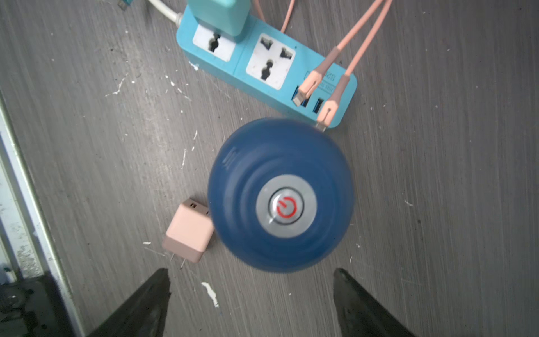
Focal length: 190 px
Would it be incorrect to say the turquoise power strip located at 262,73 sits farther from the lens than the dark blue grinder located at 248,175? No.
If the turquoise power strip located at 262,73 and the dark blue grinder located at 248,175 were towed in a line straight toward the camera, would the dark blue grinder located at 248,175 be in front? Yes.
